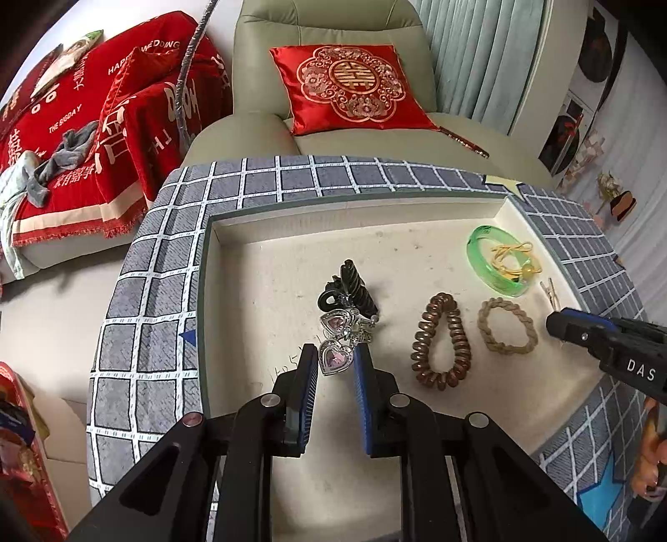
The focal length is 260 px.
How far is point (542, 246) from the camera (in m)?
0.191
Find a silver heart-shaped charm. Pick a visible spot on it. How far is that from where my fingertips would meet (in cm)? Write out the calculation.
Where the fingertips would meet: pixel (335, 352), depth ≈ 13.1 cm
Silver heart-shaped charm: pixel (337, 356), depth ≈ 13.7 cm
Ahead = object depth − fingertip depth = 13.7 − 13.1 = 0.6 cm
Right of the fingertips ≈ 0.1 cm
Down from the fingertips ≈ 0.4 cm
Total distance = √(ahead² + right² + down²) = √(0.6² + 0.1² + 0.4²) = 0.7 cm
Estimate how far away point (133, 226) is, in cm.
54.7
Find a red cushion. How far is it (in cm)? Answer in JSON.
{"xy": [337, 85], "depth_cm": 52.9}
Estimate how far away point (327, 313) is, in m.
0.154
